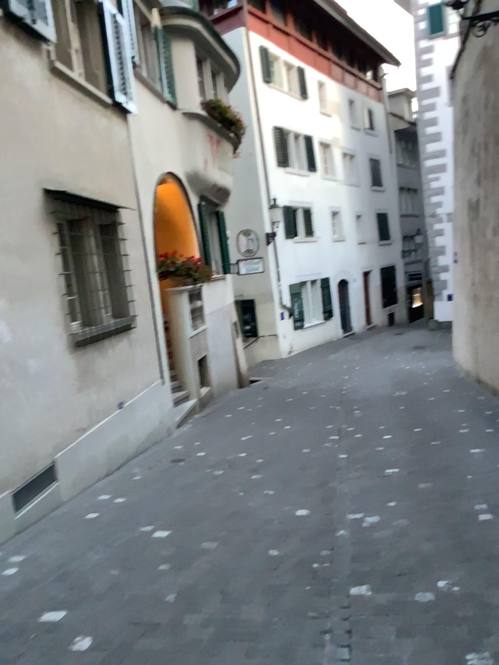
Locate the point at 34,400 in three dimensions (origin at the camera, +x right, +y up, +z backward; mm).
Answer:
(-1772, -619, -4543)

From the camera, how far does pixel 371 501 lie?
425cm

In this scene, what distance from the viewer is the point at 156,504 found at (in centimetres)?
455

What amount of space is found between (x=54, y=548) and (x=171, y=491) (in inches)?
52.3

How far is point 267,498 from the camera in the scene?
455cm

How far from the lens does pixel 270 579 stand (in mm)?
3086

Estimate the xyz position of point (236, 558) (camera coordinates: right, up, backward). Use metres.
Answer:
(-0.07, -1.44, -3.39)

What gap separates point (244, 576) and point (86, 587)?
898 millimetres

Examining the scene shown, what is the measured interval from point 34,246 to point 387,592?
3.79 m

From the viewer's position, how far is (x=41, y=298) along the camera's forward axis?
15.7 ft

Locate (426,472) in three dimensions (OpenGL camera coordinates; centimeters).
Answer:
(154, -128, -475)

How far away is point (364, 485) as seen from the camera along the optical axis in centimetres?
466

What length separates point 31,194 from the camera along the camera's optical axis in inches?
185

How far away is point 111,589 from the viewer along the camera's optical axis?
306 cm

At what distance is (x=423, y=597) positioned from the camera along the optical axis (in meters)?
2.72

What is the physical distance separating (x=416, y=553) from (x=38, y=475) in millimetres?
3055
